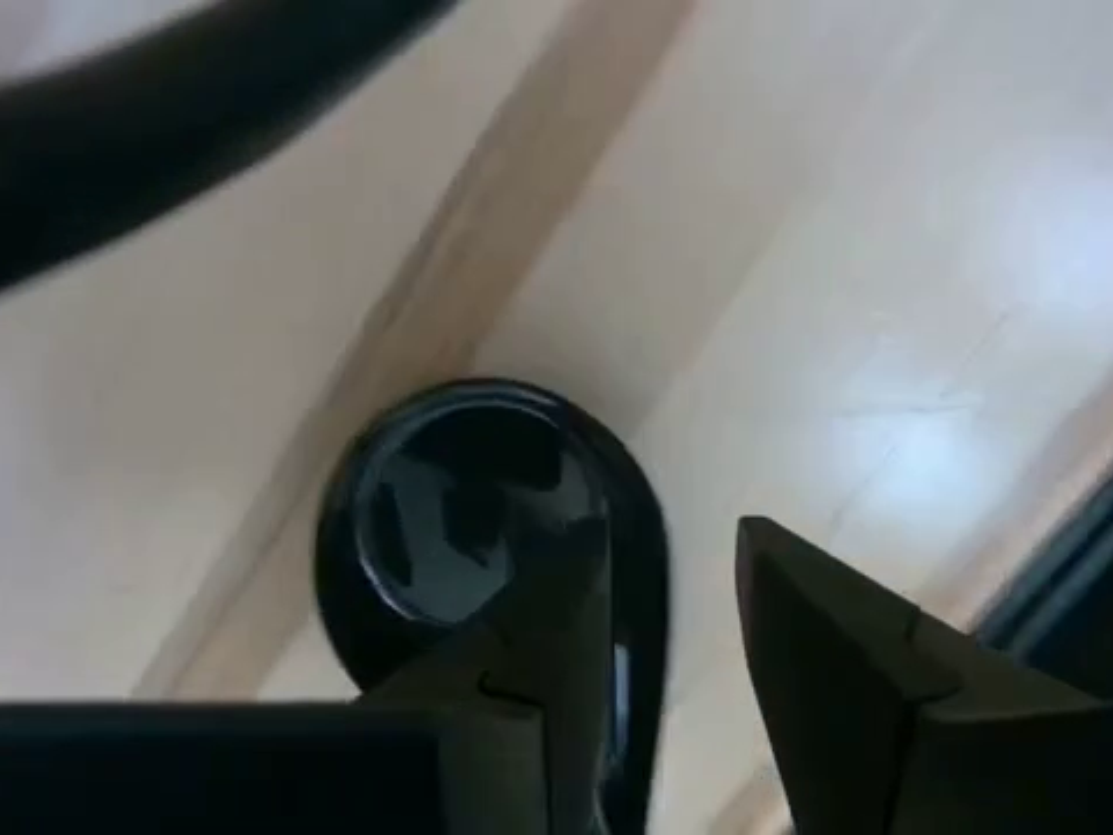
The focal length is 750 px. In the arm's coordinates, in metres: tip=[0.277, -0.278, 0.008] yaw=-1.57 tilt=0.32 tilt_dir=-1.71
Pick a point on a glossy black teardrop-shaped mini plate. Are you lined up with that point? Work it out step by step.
Glossy black teardrop-shaped mini plate: pixel (490, 546)
Where the gripper would land: (643, 507)
Error right in the image ≈ -0.026 m
Error up in the image ≈ -0.003 m
Image right, in the arm's axes = (cos(yaw), sin(yaw)) = (cos(-1.57), sin(-1.57)) = (0.001, -1.000)
Image up, in the arm's axes = (-sin(yaw), cos(yaw)) = (1.000, 0.001)
Move = error right × image right + error up × image up = -0.026 × (0.001, -1.000) + (-0.003) × (1.000, 0.001) = (-0.003, 0.026) m
Goal = tip + move = (0.277, -0.278) + (-0.003, 0.026) = (0.274, -0.252) m
Length of the move = √((-0.003)² + 0.026²) = 0.026 m
Lined up (within 0.02 m)? 0.026 ≥ 0.02, so no
